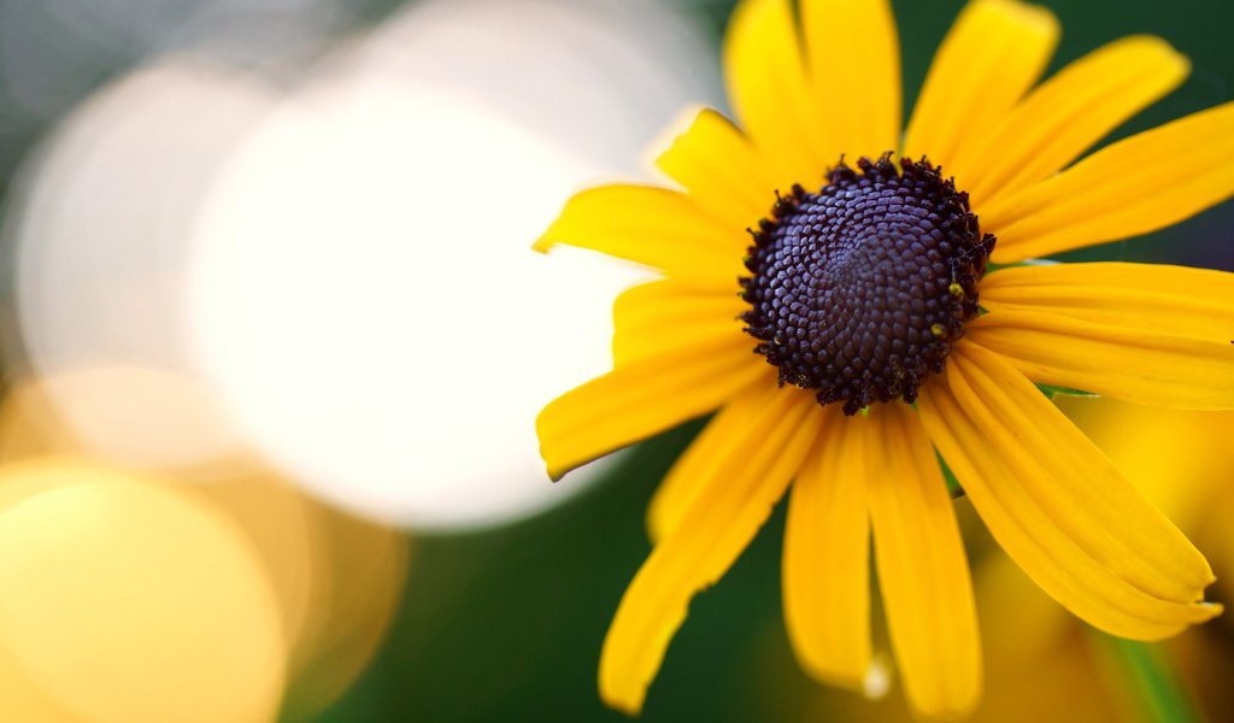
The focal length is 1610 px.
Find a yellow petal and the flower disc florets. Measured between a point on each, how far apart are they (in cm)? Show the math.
Yellow petal: pixel (701, 551), depth ≈ 10.6 cm
Flower disc florets: pixel (865, 281), depth ≈ 10.3 cm
Offset across the image ≈ 2.0 cm
Depth offset = 10.6 - 10.3 = 0.3 cm
Total distance = √(offset across the image² + depth offset²) = √(2.0² + 0.3²) = 2.0 cm
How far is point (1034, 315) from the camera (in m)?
0.100
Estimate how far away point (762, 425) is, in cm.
10.8
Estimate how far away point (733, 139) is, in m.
0.116
